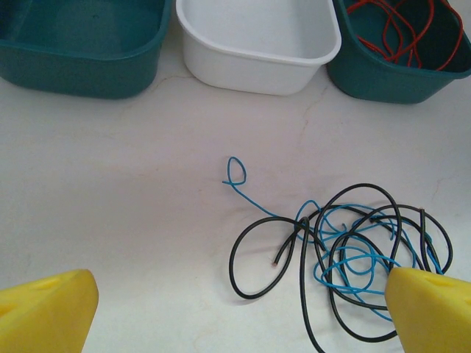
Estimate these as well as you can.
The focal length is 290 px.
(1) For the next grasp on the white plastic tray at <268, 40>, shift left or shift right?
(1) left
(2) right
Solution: 2
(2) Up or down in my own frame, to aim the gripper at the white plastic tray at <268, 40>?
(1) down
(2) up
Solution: 2
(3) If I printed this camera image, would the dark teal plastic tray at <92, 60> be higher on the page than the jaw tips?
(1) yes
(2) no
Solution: 1
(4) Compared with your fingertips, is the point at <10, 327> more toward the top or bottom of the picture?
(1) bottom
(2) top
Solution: 1
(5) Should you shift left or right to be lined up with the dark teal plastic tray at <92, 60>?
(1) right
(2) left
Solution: 2
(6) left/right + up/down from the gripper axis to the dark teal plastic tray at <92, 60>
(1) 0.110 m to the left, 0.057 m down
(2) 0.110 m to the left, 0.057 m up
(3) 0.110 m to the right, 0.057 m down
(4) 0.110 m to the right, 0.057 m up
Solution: 2
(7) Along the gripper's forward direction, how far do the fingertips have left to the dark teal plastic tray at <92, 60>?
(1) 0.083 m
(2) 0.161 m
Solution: 2
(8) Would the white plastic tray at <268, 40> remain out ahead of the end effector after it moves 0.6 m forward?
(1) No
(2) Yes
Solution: 1
